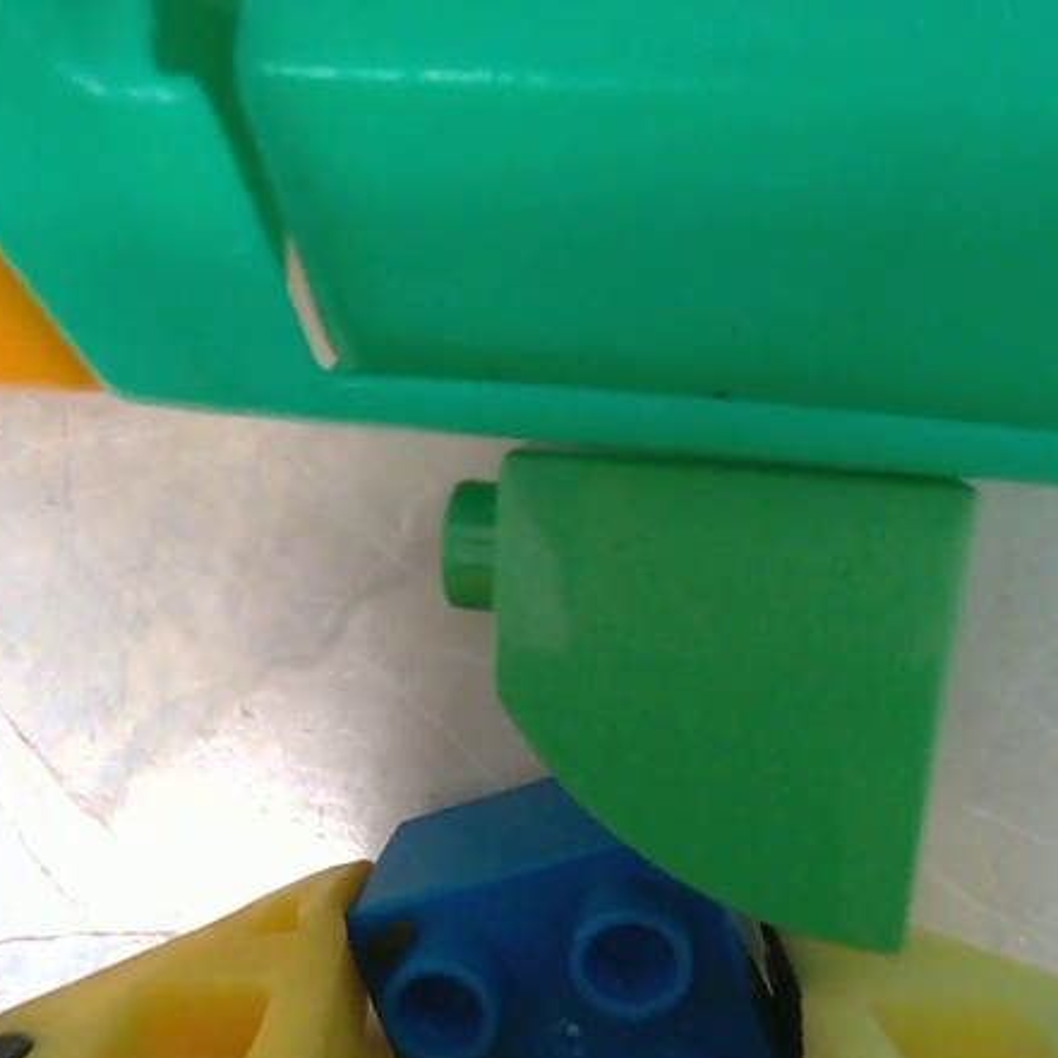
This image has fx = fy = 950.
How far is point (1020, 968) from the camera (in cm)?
7.1
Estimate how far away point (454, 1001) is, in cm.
7.8
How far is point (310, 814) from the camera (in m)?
0.102
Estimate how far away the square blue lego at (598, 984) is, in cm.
7.7
